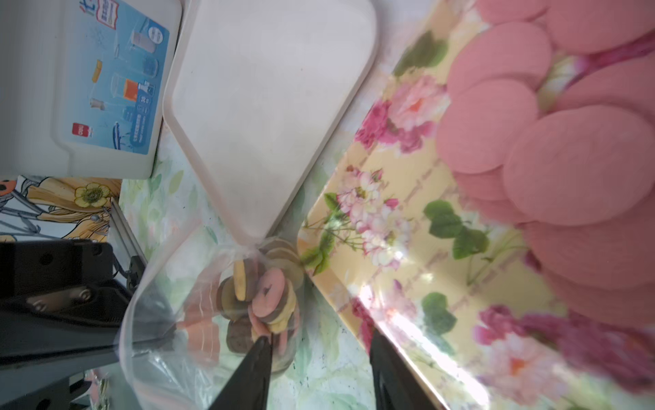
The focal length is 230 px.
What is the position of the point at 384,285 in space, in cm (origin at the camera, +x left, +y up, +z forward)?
(-4.4, -4.6, 16.0)

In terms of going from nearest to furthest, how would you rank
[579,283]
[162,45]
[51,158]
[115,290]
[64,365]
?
[579,283], [64,365], [115,290], [51,158], [162,45]

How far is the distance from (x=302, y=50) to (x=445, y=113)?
148mm

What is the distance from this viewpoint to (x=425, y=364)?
144 mm

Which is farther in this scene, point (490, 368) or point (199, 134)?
point (199, 134)

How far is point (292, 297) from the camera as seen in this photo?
0.512 ft

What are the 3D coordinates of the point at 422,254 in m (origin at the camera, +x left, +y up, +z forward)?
(-0.064, -0.024, 0.145)

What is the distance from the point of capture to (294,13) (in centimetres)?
21.6

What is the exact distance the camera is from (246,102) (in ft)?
0.850

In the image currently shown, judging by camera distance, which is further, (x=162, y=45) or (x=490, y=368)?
(x=162, y=45)

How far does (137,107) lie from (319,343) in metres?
0.404

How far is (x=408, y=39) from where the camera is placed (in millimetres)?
155

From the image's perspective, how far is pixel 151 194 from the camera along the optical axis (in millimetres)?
423

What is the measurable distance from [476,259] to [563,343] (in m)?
0.047

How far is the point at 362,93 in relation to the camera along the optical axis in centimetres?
17.6

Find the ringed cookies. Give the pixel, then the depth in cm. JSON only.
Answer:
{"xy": [264, 295], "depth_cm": 15.0}

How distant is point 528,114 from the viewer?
0.105m

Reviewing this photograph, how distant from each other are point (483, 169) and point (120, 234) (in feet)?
2.097
